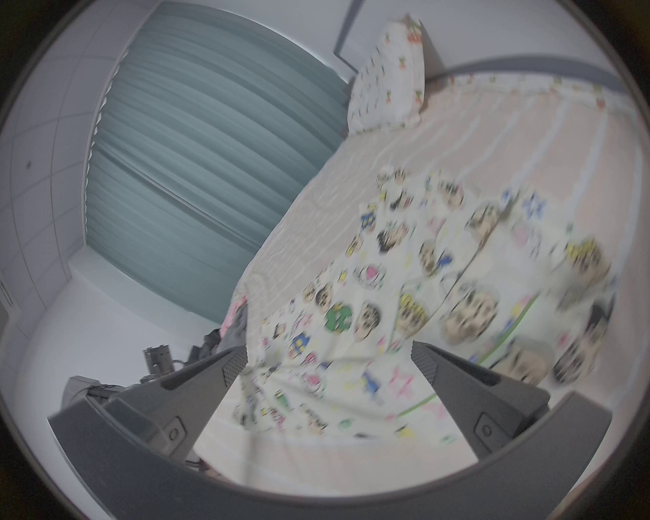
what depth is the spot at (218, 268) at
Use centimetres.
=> 184.3 centimetres
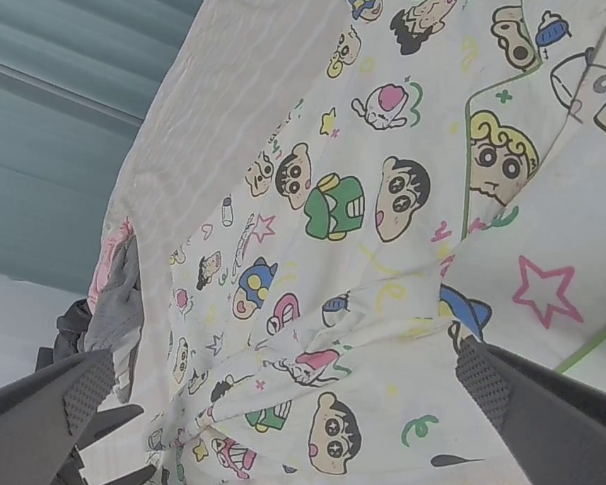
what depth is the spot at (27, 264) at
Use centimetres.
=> 211.8 centimetres
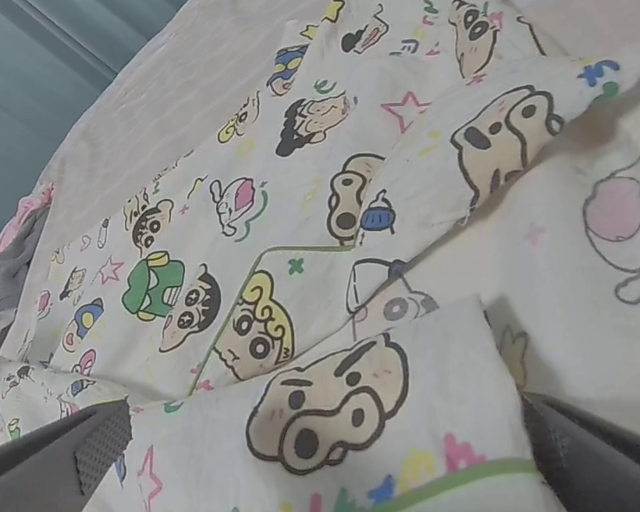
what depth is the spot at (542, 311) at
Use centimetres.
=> 10.4 centimetres
